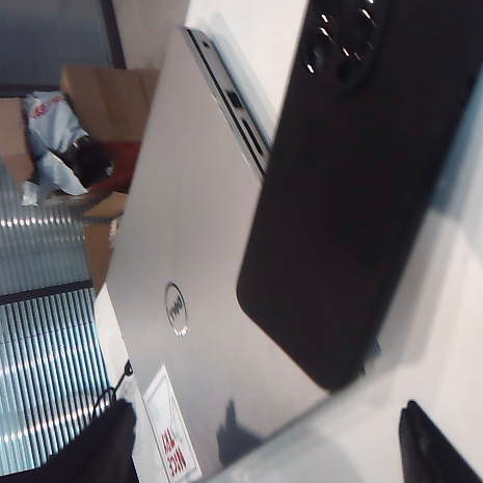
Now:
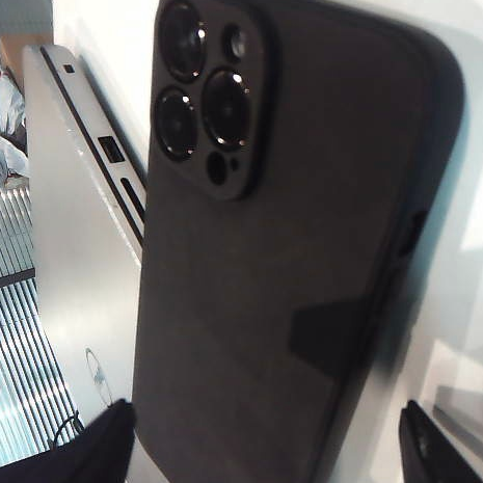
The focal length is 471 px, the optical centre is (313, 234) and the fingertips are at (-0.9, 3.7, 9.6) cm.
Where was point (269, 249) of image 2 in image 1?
[374, 117]
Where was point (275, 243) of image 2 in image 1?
[379, 112]
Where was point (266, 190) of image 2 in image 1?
[377, 78]
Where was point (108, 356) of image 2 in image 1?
[195, 278]
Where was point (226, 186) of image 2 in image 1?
[350, 80]
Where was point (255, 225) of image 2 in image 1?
[366, 103]
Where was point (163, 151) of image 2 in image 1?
[304, 69]
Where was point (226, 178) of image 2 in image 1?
[351, 75]
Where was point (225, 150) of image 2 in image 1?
[352, 58]
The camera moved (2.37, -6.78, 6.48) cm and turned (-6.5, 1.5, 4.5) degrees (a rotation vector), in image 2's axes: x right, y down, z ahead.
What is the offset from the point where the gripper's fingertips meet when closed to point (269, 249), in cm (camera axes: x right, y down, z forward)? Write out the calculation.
In image 1: (374, 117)
Lens distortion: small
Without the rotation = (374, 117) rotated by (6.5, -1.5, -4.5) degrees = (352, 55)
Parallax in y = 55 - 249 = -194 px
Pixels from centre = 55 - 234 = -179 px
Depth = (focal length * move down - pixels from centre * move ahead) / parallax = (471 * (-6.78) - (-179) * 6.48) / (-194) = (-3193.38 - (-1159.92)) / (-194) = -2033.46 / (-194) = 10.5 cm
Right of the camera = (x - centre x) * depth / focal length = (269 - 313) * 10.5 / 471 = -1.0 cm
Down from the camera = (y - centre y) * depth / focal length = (249 - 234) * 10.5 / 471 = 0.3 cm
Offset = (right, down, depth) - fingertips = (-1.0, 0.3, 10.5) - (-0.9, 3.7, 9.6) = (-0.1, -3.4, 0.9) cm
Between the fingers? no
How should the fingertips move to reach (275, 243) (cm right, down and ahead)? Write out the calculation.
In image 1: (379, 112)
Lens distortion: small
Without the rotation = (379, 112) rotated by (6.5, -1.5, -4.5) degrees = (356, 49)
Parallax in y = 49 - 243 = -194 px
Pixels from centre = 49 - 234 = -185 px
Depth = (focal length * move down - pixels from centre * move ahead) / parallax = (471 * (-6.78) - (-185) * 6.48) / (-194) = (-3193.38 - (-1198.8)) / (-194) = -1994.58 / (-194) = 10.3 cm
Right of the camera = (x - centre x) * depth / focal length = (275 - 313) * 10.3 / 471 = -0.8 cm
Down from the camera = (y - centre y) * depth / focal length = (243 - 234) * 10.3 / 471 = 0.2 cm
Offset = (right, down, depth) - fingertips = (-0.8, 0.2, 10.3) - (-0.9, 3.7, 9.6) = (0.1, -3.5, 0.7) cm
Between the fingers? no
